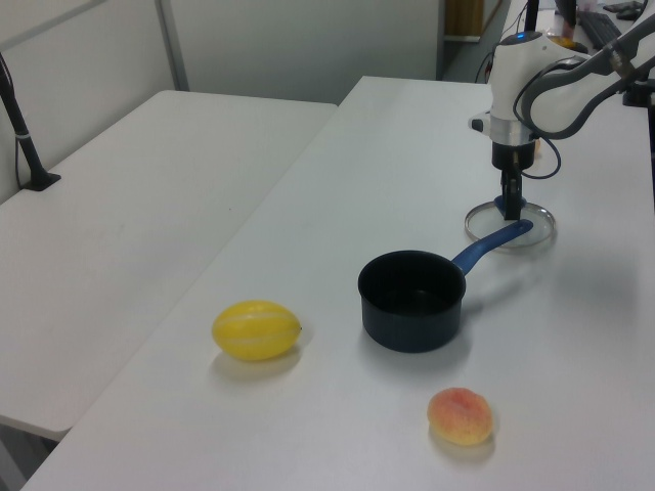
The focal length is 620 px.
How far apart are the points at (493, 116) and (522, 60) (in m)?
0.112
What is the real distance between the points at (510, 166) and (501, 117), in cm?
9.6
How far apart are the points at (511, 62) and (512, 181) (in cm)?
22.1
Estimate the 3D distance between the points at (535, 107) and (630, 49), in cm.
14.8
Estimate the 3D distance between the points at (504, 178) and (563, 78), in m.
0.267
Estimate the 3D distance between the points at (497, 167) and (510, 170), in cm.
2.4
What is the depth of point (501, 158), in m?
1.124
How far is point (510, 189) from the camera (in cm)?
115.3
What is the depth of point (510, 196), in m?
1.125
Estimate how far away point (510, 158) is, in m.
1.115
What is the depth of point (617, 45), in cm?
87.3
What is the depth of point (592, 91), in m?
0.909
